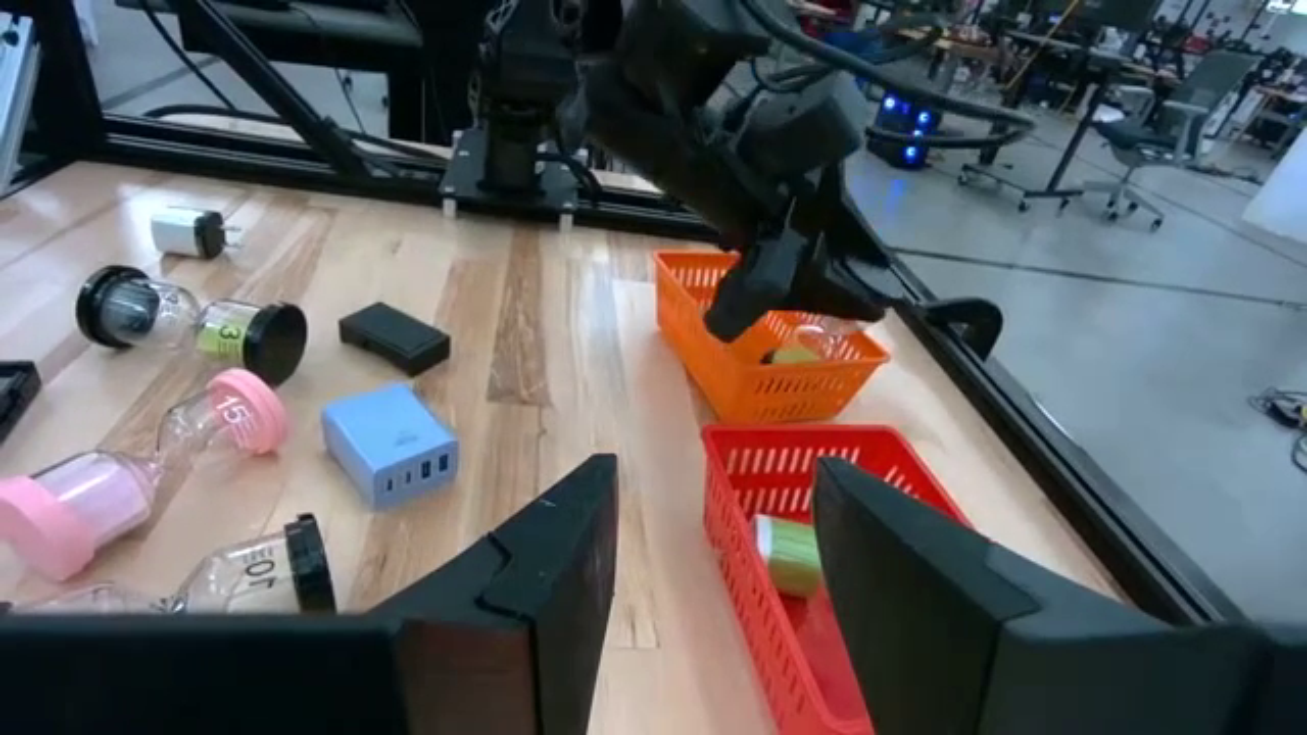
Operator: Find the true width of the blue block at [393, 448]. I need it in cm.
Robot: 5.3
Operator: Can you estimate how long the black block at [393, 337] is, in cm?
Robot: 6.6
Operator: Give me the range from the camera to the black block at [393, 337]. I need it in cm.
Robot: 41.0
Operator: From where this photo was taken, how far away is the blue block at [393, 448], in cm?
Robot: 31.5
